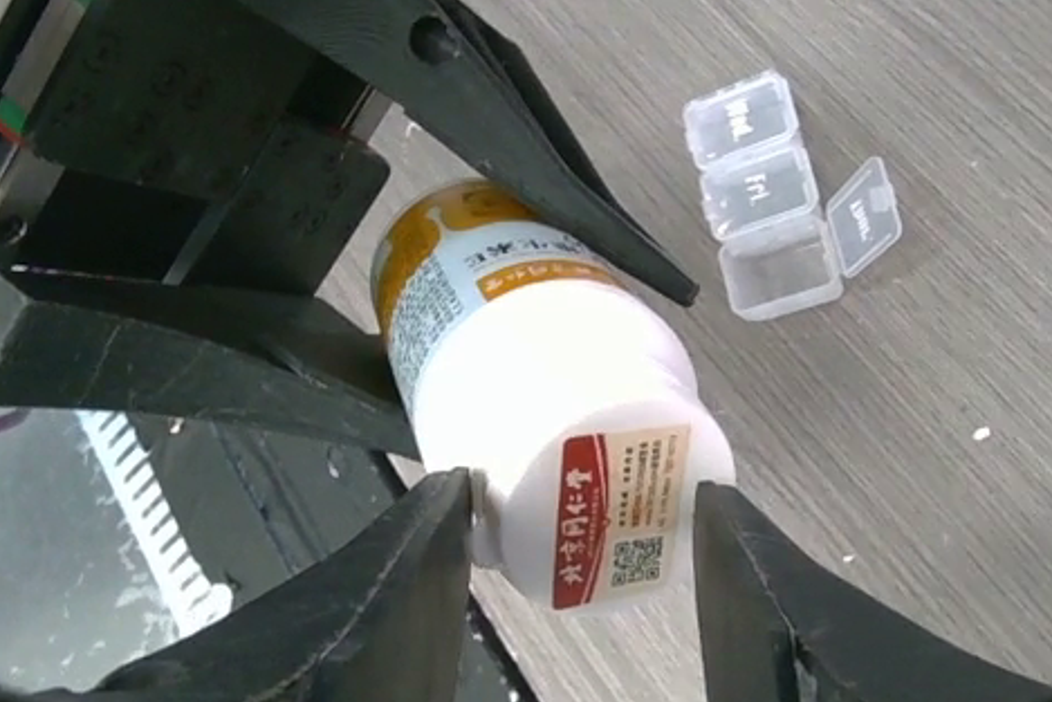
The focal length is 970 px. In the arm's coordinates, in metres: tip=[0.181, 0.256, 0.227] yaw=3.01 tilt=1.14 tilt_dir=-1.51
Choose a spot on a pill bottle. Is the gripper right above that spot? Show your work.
Pill bottle: at (539, 366)
Going straight down, the gripper lands at: (575, 496)
Gap right in the picture: about -0.007 m
Gap up in the picture: about 0.021 m
Picture right, in the arm's axes = (cos(yaw), sin(yaw)) = (cos(3.01), sin(3.01)) = (-0.991, 0.131)
Picture up, in the arm's axes = (-sin(yaw), cos(yaw)) = (-0.131, -0.991)
Move = gap right * picture right + gap up * picture up = -0.007 * (-0.991, 0.131) + 0.021 * (-0.131, -0.991) = (0.004, -0.022) m
Goal = tip + move = (0.181, 0.256) + (0.004, -0.022) = (0.185, 0.234) m
Distance to move = sqrt(0.004^2 + (-0.022)^2) = 0.022 m
Lined up (within 0.02 m)? 0.022 >= 0.02, so no
